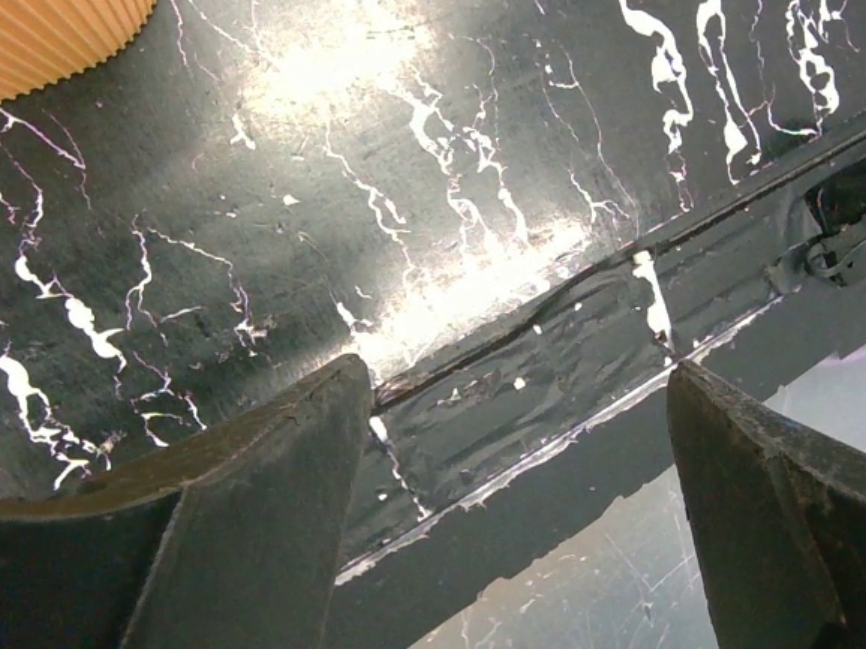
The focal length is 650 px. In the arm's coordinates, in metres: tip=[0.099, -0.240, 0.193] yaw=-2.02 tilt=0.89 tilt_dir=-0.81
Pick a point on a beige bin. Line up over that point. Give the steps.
Beige bin: at (27, 0)
Spot straight below the gripper: (376, 310)
Offset right in the image ≈ -0.110 m
Offset up in the image ≈ 0.096 m
Image right, in the arm's axes = (cos(yaw), sin(yaw)) = (cos(-2.02), sin(-2.02)) = (-0.434, -0.901)
Image up, in the arm's axes = (-sin(yaw), cos(yaw)) = (0.901, -0.434)
Move = offset right × image right + offset up × image up = -0.110 × (-0.434, -0.901) + 0.096 × (0.901, -0.434) = (0.134, 0.057) m
New position = tip + move = (0.099, -0.240) + (0.134, 0.057) = (0.233, -0.183) m
Length of the move = √(0.134² + 0.057²) = 0.146 m
Lined up before moving (within 0.02 m)? 0.146 ≥ 0.02, so no
